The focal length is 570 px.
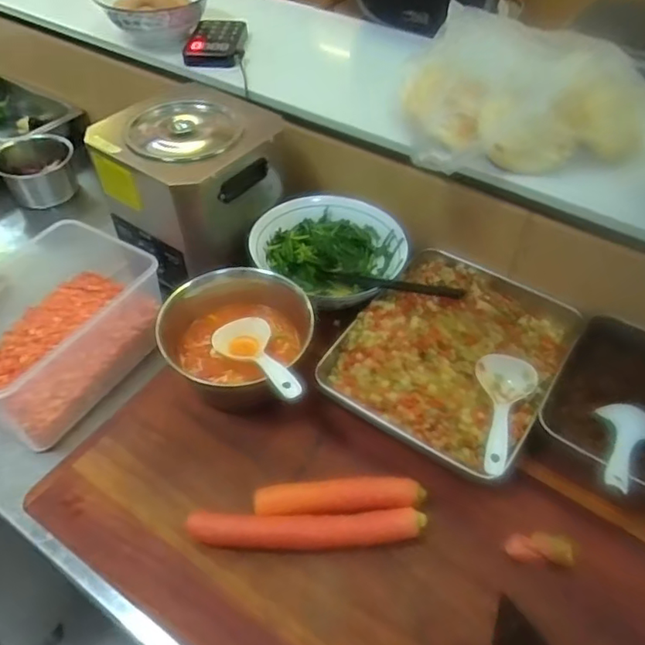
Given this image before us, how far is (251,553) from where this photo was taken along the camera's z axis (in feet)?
1.837

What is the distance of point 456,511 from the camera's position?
1.926ft

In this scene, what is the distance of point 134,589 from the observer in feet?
1.760

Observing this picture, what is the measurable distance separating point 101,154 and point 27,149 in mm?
306

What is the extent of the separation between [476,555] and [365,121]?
740mm

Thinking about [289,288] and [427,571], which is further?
[289,288]

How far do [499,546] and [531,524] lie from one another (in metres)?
0.039

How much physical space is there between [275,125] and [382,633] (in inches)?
23.52

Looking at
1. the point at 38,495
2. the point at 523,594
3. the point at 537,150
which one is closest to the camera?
the point at 523,594

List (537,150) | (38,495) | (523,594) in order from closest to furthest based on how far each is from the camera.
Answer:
(523,594), (38,495), (537,150)

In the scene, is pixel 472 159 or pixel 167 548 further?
pixel 472 159

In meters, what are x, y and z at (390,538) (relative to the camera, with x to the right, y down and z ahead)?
(0.066, 0.212, 0.557)

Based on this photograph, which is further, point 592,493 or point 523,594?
point 592,493

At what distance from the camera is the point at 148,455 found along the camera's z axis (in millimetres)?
632

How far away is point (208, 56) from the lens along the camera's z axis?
2.751 ft

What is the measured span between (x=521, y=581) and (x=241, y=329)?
398 mm

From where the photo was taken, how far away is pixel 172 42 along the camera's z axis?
83.1cm

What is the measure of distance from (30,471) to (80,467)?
2.79 inches

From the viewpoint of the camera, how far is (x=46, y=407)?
0.649 metres

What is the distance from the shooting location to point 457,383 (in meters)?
0.679

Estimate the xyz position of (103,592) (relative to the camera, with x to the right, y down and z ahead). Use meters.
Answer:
(-0.212, 0.260, 0.547)

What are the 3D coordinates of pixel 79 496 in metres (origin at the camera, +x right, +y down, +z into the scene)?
(-0.255, 0.182, 0.594)

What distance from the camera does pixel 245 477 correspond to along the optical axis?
60.1 centimetres
